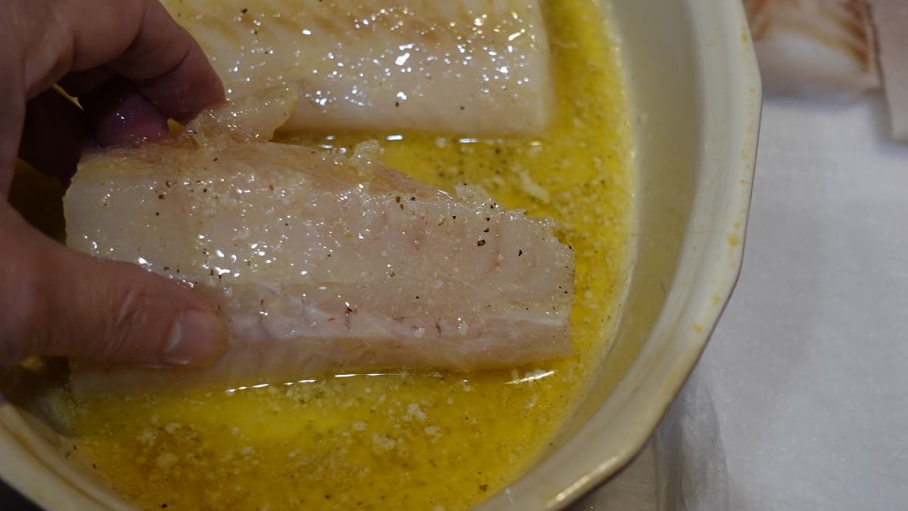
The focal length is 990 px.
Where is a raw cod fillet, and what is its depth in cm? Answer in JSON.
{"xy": [318, 258], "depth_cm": 27.7}
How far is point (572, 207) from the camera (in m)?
0.33
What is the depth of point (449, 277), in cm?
28.2
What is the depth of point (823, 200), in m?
0.38
